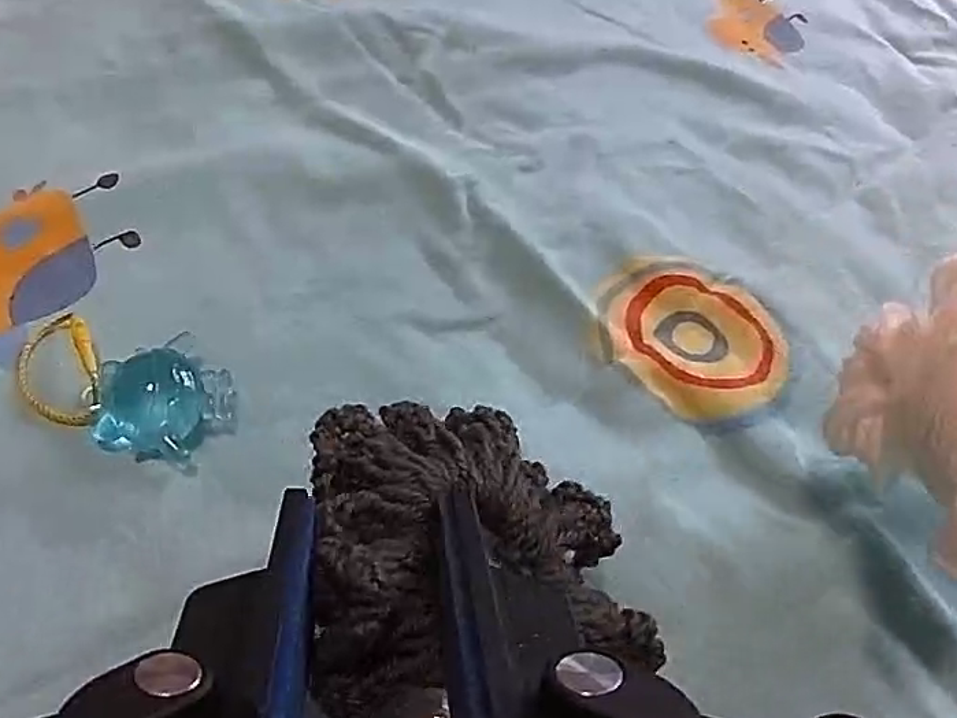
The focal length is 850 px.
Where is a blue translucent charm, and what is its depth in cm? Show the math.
Position in the image: (162, 399)
Opposite edges: (97, 393), (235, 401)
Span in pixels = sqrt((235 - 97)^2 + (401 - 393)^2) = 138 px
Real span: about 2.9 cm
Distance from the camera = focal length * real span / span in pixels = 850 * 2.9 / 138 = 17.9 cm
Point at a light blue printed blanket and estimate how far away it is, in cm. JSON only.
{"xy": [588, 126], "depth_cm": 24.0}
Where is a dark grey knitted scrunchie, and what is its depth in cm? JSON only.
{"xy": [382, 467], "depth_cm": 12.5}
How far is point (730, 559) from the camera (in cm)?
15.0
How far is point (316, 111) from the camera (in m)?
0.24
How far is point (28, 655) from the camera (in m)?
0.13
